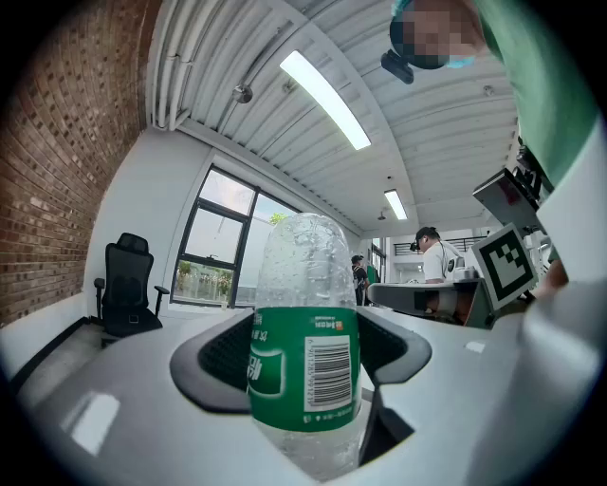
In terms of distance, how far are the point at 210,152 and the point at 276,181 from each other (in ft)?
4.034

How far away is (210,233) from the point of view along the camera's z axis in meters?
1.951

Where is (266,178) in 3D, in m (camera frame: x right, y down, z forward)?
(-0.645, -1.117, 2.381)

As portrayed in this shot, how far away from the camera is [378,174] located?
2.168 meters

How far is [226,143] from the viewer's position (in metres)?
1.759

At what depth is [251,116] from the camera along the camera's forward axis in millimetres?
1458

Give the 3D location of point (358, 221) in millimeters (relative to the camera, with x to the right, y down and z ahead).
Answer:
(1700, -615, 4183)

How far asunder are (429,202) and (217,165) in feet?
13.898

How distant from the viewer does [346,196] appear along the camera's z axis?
303.3 cm

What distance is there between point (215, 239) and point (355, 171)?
254.1cm

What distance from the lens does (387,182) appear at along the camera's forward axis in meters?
2.311

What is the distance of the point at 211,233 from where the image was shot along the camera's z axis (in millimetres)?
1961

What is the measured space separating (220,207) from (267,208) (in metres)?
0.948

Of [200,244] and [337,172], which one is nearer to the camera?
[200,244]

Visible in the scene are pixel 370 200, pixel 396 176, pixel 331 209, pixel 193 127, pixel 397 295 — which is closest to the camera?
pixel 397 295

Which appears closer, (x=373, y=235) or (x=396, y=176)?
(x=396, y=176)

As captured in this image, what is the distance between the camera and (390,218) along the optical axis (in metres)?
3.629

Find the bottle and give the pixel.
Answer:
[304,351]
